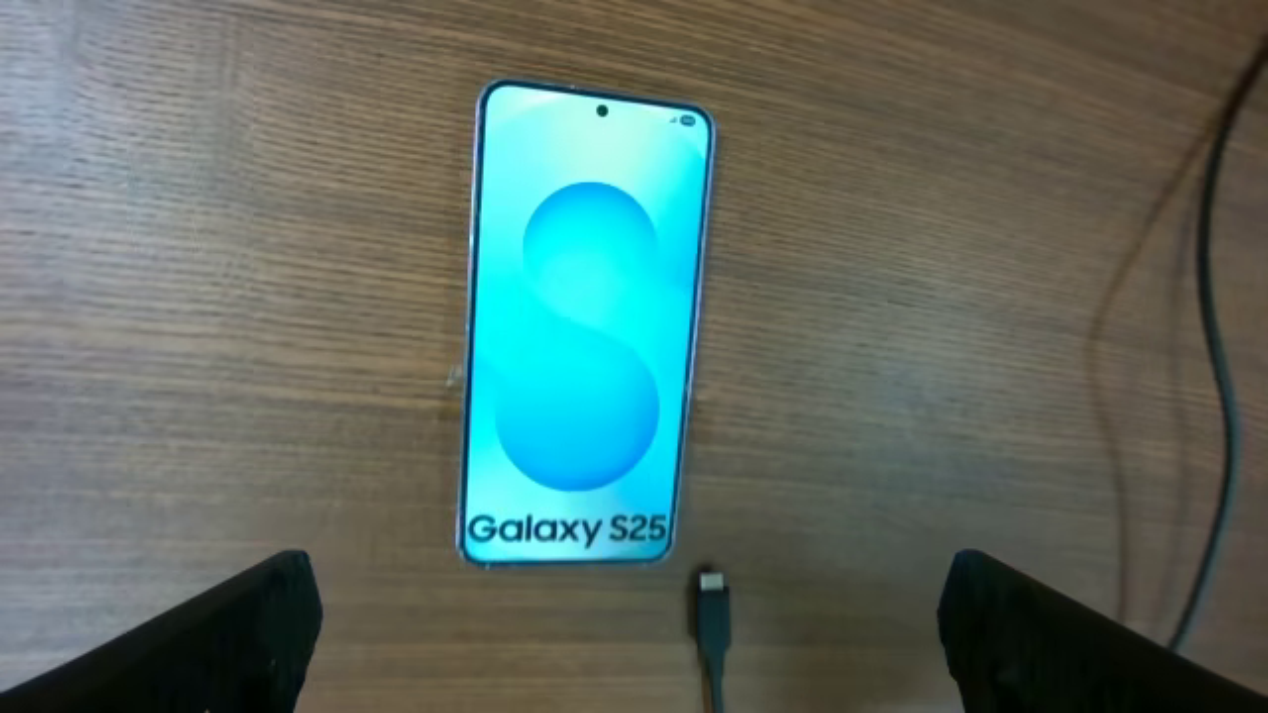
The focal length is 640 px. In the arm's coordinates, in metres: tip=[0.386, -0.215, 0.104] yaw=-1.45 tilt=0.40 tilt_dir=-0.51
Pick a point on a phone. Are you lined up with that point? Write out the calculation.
Phone: pixel (591, 157)
Going straight down, the gripper lands at: (548, 421)
Offset right in the image ≈ 0.014 m
Offset up in the image ≈ 0.079 m
Image right, in the arm's axes = (cos(yaw), sin(yaw)) = (cos(-1.45), sin(-1.45)) = (0.121, -0.993)
Image up, in the arm's axes = (-sin(yaw), cos(yaw)) = (0.993, 0.121)
Move = offset right × image right + offset up × image up = 0.014 × (0.121, -0.993) + 0.079 × (0.993, 0.121) = (0.080, -0.004) m
Target = tip + move = (0.386, -0.215) + (0.080, -0.004) = (0.466, -0.219) m
Length of the move = √(0.080² + (-0.004)²) = 0.080 m
Lined up (within 0.02 m)? 0.080 ≥ 0.02, so no
